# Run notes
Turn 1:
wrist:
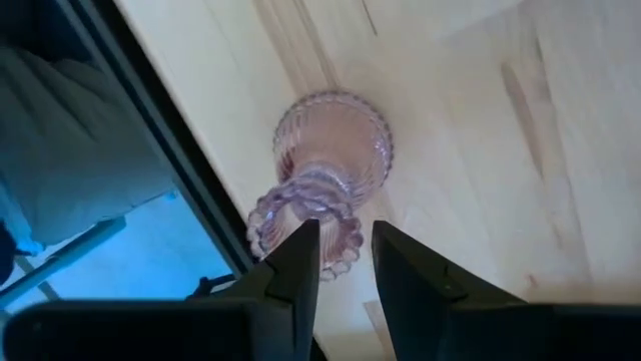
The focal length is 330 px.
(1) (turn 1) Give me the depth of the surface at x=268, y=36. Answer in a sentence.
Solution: Judging by eye, the surface at x=268, y=36 is 6.5 inches from the camera.
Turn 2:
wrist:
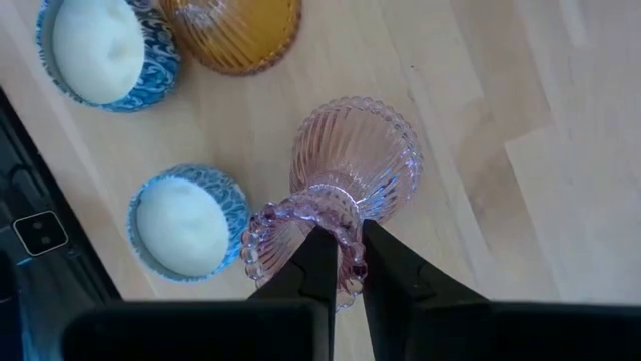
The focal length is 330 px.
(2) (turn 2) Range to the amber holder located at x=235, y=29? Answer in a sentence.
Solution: In camera coordinates, the amber holder located at x=235, y=29 has a depth of 5.9 inches.
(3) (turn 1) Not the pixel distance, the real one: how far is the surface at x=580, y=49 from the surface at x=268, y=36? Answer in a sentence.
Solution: Measured in 3D, the distance from the surface at x=580, y=49 to the surface at x=268, y=36 is 5.8 inches.
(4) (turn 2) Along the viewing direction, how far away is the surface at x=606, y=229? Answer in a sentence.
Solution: Measured from the camera, the surface at x=606, y=229 is 12.0 inches away.
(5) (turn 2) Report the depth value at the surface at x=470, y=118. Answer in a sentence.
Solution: The estimated depth of the surface at x=470, y=118 from the camera is 11.9 inches.
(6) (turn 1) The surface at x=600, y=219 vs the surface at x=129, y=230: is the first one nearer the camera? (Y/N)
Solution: Y
